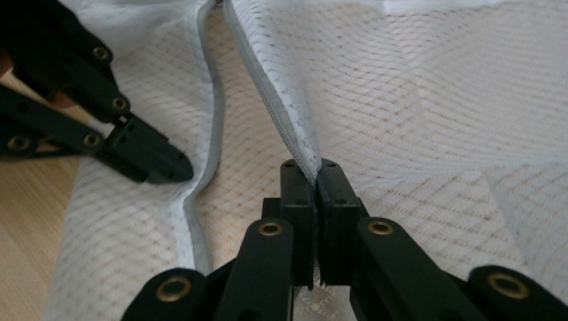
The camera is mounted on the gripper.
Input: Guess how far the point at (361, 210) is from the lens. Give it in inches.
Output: 3.0 in
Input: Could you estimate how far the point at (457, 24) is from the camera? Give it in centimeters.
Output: 19.8 cm
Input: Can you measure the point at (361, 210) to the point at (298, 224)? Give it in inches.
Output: 0.7 in
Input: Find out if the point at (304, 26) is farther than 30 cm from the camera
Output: No
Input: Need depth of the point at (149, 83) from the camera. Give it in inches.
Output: 7.3 in
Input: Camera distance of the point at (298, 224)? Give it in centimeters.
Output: 7.7 cm
